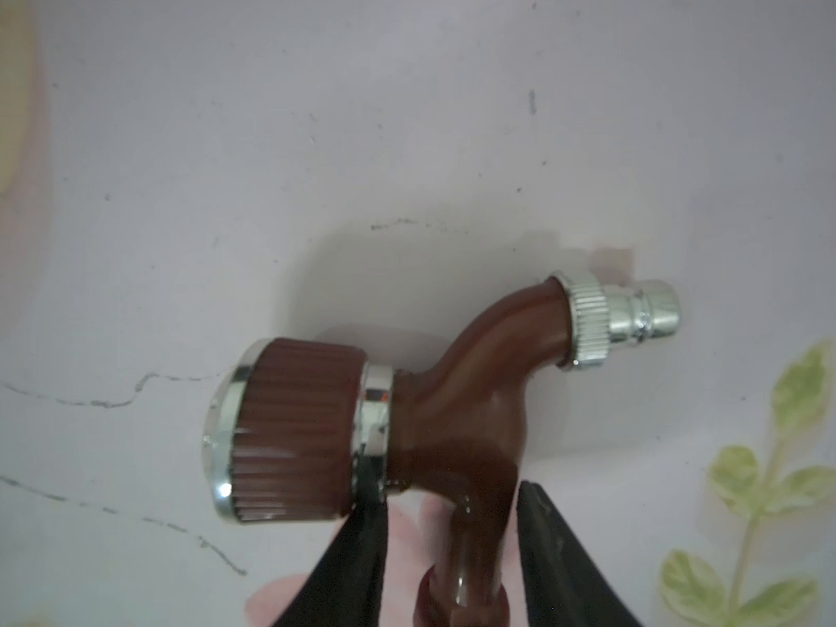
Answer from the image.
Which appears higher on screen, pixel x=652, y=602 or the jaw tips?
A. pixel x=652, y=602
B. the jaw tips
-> B
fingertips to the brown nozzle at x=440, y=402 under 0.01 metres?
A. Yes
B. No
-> B
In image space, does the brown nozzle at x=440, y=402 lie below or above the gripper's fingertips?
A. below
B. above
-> B
